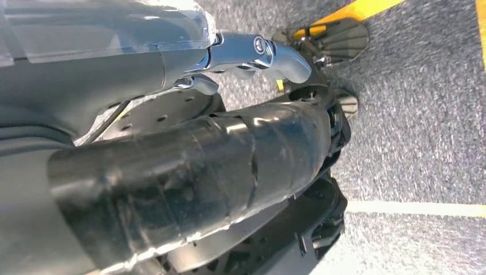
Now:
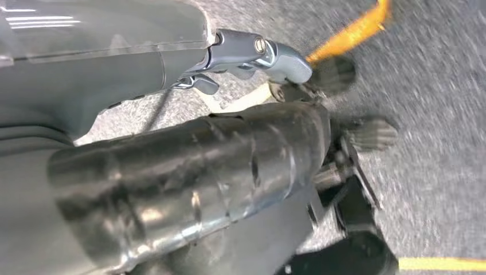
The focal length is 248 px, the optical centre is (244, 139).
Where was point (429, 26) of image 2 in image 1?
out of view
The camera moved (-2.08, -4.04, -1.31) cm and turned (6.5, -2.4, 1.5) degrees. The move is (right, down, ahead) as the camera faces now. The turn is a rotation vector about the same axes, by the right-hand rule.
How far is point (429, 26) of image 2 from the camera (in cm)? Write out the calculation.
Match in image 1: out of view, so can't triangulate
Depth by eye ~ 18.6 cm
